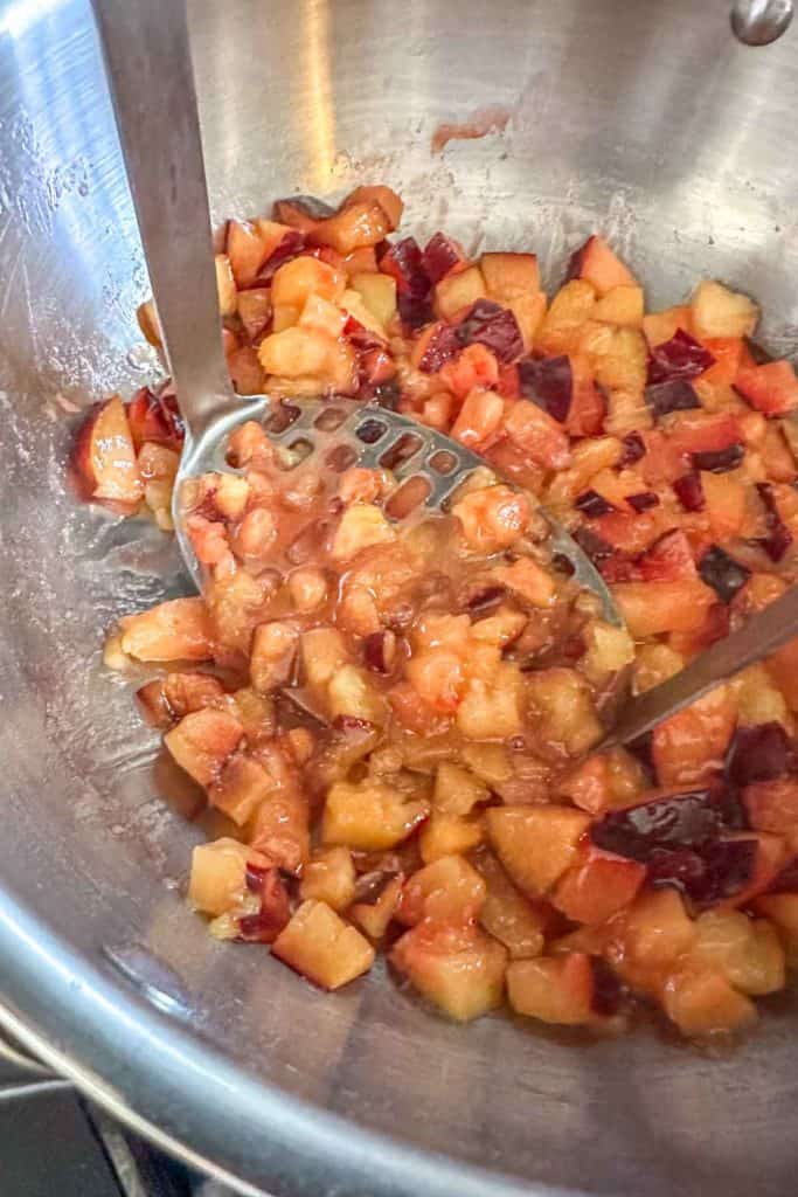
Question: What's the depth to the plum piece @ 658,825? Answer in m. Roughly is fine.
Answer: 0.31 metres

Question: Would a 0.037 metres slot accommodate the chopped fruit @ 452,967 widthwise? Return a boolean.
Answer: True

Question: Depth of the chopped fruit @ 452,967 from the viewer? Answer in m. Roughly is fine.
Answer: 0.29 metres

